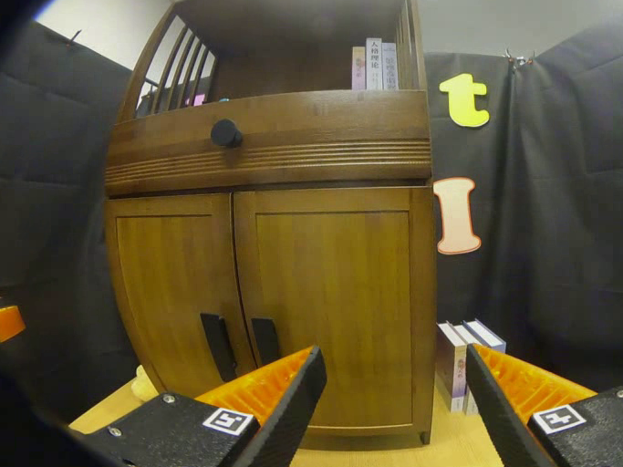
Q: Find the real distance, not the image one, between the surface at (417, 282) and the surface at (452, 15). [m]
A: 1.406m
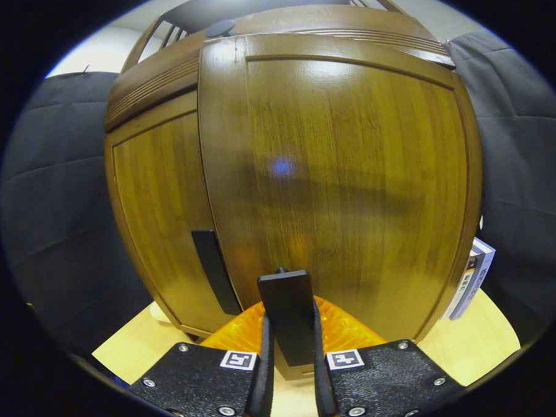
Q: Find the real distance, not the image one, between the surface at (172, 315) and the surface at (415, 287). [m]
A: 0.448m
